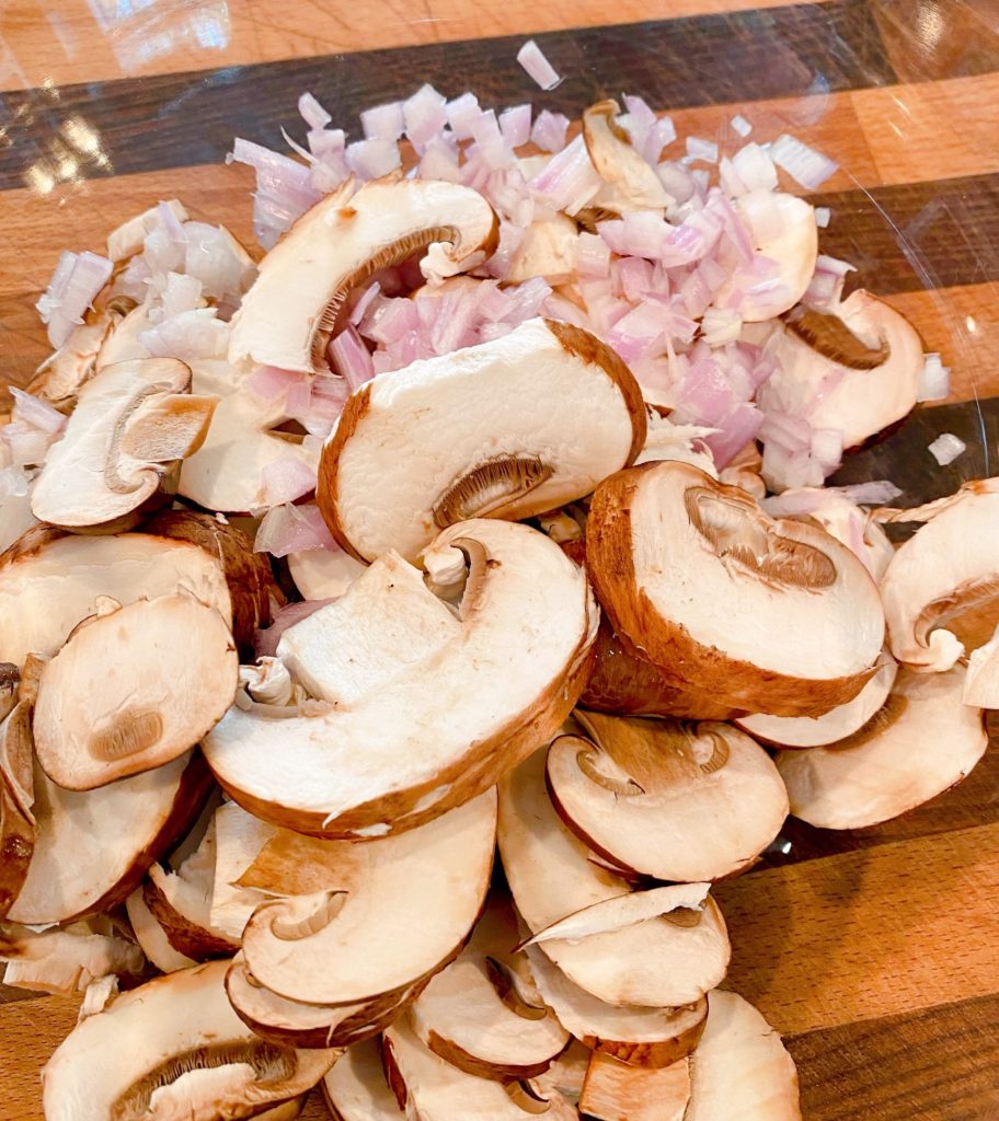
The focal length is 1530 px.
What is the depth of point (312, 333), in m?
0.215
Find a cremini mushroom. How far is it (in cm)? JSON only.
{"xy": [415, 689], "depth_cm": 17.9}
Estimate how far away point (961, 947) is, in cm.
21.2
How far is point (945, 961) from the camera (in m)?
0.212
